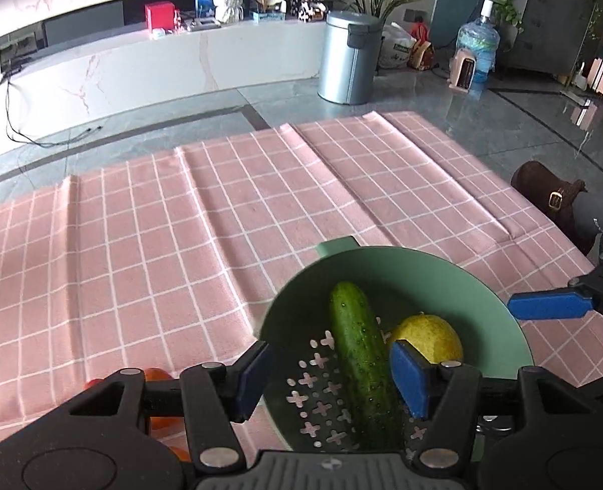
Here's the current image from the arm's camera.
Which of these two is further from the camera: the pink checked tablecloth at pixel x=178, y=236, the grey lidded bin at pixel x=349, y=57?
The grey lidded bin is further.
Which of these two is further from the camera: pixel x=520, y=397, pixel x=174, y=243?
Pixel x=174, y=243 is further.
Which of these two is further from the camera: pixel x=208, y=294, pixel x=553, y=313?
Pixel x=208, y=294 is further.
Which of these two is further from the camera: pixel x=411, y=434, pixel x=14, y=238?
Pixel x=14, y=238 is further.
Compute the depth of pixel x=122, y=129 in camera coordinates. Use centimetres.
Around 133.8 centimeters.
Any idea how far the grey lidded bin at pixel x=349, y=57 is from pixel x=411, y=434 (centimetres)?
About 147.9 centimeters.
